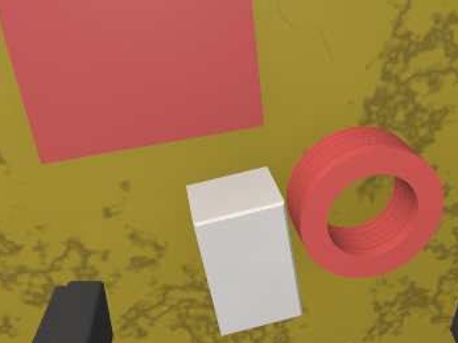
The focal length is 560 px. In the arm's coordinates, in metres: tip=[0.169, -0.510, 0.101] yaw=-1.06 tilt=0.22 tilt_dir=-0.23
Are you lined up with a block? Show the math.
Block: pixel (246, 249)
Going straight down, the gripper lands at: (215, 122)
Gap right in the image ≈ 0.005 m
Gap up in the image ≈ -0.035 m
Image right, in the arm's axes = (cos(yaw), sin(yaw)) = (cos(-1.06), sin(-1.06)) = (0.489, -0.872)
Image up, in the arm's axes = (-sin(yaw), cos(yaw)) = (0.872, 0.489)
Move = gap right · image right + gap up · image up = 0.005 · (0.489, -0.872) + (-0.035) · (0.872, 0.489) = (-0.028, -0.021) m
Target = tip + move = (0.169, -0.510) + (-0.028, -0.021) = (0.141, -0.531) m
Length of the move = √((-0.028)² + (-0.021)²) = 0.035 m
Lined up (within 0.02 m)? 0.035 ≥ 0.02, so no
